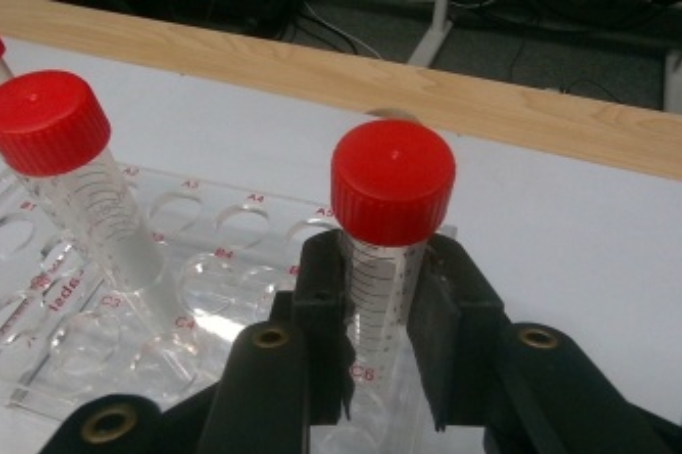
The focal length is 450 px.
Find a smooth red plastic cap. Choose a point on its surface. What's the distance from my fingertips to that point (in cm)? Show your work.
Where the fingertips would meet: pixel (369, 271), depth ≈ 11.2 cm
Smooth red plastic cap: pixel (393, 160), depth ≈ 5.9 cm
Ahead = object depth - fingertip depth = 5.9 - 11.2 = -5.3 cm
Right of the fingertips ≈ -0.1 cm
Down from the fingertips ≈ -1.8 cm
Straight-line distance = sqrt(ahead^2 + right^2 + down^2) = sqrt((-5.3)^2 + (-0.1)^2 + (-1.8)^2) = 5.6 cm
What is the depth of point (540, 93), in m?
0.329
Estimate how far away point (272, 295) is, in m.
0.125
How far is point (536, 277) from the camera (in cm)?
20.9
